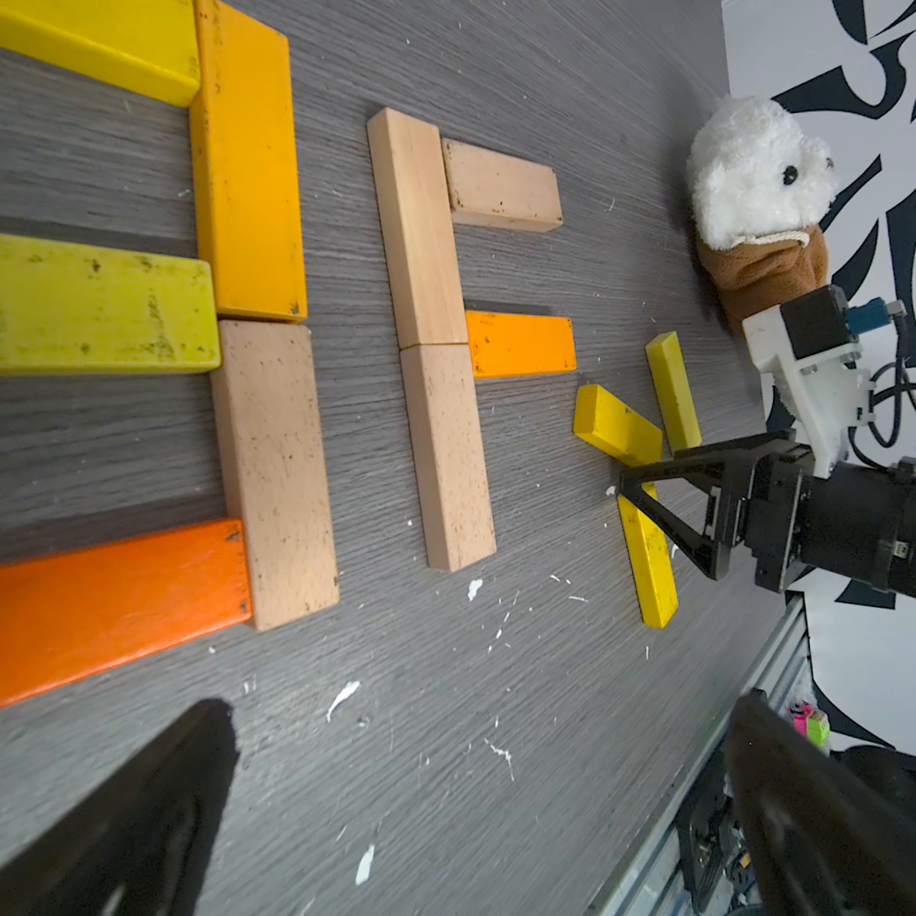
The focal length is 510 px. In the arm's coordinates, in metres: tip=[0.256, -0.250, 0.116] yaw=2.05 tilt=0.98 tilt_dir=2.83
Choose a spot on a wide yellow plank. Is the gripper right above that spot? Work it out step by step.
Wide yellow plank: pixel (130, 46)
Where the gripper would land: (236, 647)
Offset right in the picture ≈ -0.048 m
Offset up in the picture ≈ 0.157 m
Picture right, in the arm's axes = (cos(yaw), sin(yaw)) = (cos(2.05), sin(2.05)) = (-0.461, 0.887)
Picture up, in the arm's axes = (-sin(yaw), cos(yaw)) = (-0.887, -0.461)
Move = offset right · picture right + offset up · picture up = -0.048 · (-0.461, 0.887) + 0.157 · (-0.887, -0.461) = (-0.117, -0.115) m
Target = tip + move = (0.256, -0.250) + (-0.117, -0.115) = (0.139, -0.365) m
Distance to move = √((-0.117)² + (-0.115)²) = 0.164 m
Lined up (within 0.02 m)? 0.164 ≥ 0.02, so no
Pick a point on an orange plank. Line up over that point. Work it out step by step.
Orange plank: pixel (517, 345)
Where the gripper would land: (236, 647)
Offset right in the picture ≈ 0.124 m
Offset up in the picture ≈ 0.119 m
Picture right, in the arm's axes = (cos(yaw), sin(yaw)) = (cos(2.05), sin(2.05)) = (-0.461, 0.887)
Picture up, in the arm's axes = (-sin(yaw), cos(yaw)) = (-0.887, -0.461)
Move = offset right · picture right + offset up · picture up = 0.124 · (-0.461, 0.887) + 0.119 · (-0.887, -0.461) = (-0.163, 0.055) m
Target = tip + move = (0.256, -0.250) + (-0.163, 0.055) = (0.093, -0.195) m
Distance to move = √((-0.163)² + 0.055²) = 0.172 m
Lined up before moving (within 0.02 m)? 0.172 ≥ 0.02, so no
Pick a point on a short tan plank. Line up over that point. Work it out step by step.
Short tan plank: pixel (267, 414)
Where the gripper would land: (236, 647)
Offset right in the picture ≈ -0.003 m
Offset up in the picture ≈ 0.068 m
Picture right, in the arm's axes = (cos(yaw), sin(yaw)) = (cos(2.05), sin(2.05)) = (-0.461, 0.887)
Picture up, in the arm's axes = (-sin(yaw), cos(yaw)) = (-0.887, -0.461)
Move = offset right · picture right + offset up · picture up = -0.003 · (-0.461, 0.887) + 0.068 · (-0.887, -0.461) = (-0.059, -0.034) m
Target = tip + move = (0.256, -0.250) + (-0.059, -0.034) = (0.197, -0.284) m
Distance to move = √((-0.059)² + (-0.034)²) = 0.068 m
Lined up before moving (within 0.02 m)? 0.068 ≥ 0.02, so no
